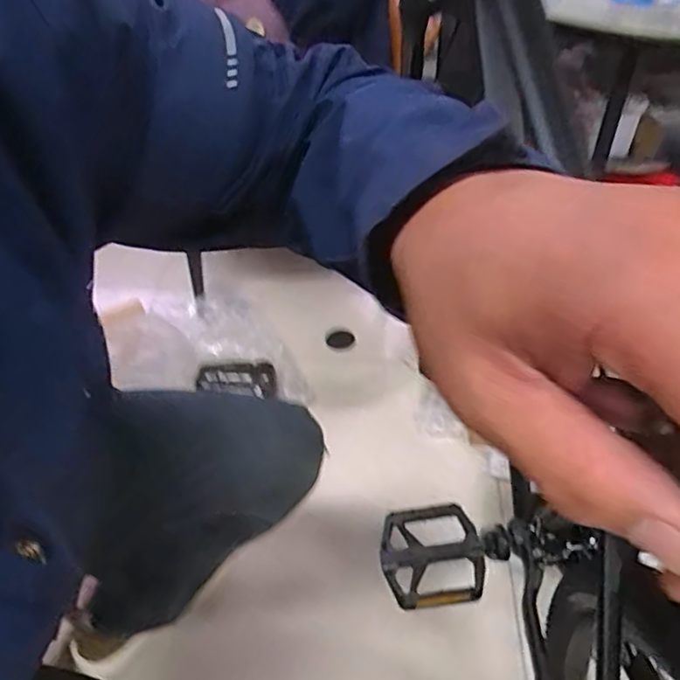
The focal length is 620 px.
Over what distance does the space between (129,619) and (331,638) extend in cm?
30.5

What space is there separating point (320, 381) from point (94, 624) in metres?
0.668

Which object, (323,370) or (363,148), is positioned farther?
(323,370)

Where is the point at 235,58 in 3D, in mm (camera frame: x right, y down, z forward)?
(-54, -144, 317)

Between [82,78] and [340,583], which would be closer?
[82,78]

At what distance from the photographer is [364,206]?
239 mm

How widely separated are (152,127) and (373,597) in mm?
883

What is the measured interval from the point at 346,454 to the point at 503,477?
0.334 meters

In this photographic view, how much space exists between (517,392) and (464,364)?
1.6 centimetres

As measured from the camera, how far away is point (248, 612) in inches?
37.99

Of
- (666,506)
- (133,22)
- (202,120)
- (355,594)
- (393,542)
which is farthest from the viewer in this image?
(355,594)

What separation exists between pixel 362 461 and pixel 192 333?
45.2 centimetres

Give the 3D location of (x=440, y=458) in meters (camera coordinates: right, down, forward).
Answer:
(0.198, 0.234, 1.219)

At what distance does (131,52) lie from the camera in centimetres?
28.0

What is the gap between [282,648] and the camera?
936 millimetres

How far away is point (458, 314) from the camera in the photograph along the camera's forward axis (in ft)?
0.554

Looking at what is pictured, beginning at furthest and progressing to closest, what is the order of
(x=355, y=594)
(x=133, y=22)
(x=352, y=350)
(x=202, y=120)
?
(x=352, y=350) → (x=355, y=594) → (x=202, y=120) → (x=133, y=22)

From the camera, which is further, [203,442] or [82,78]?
[203,442]

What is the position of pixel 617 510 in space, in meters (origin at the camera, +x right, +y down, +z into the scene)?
(0.068, 0.041, 0.150)

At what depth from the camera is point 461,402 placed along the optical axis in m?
0.175

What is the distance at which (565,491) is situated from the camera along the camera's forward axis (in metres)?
0.157

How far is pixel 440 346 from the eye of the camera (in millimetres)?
179

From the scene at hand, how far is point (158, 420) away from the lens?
645 millimetres
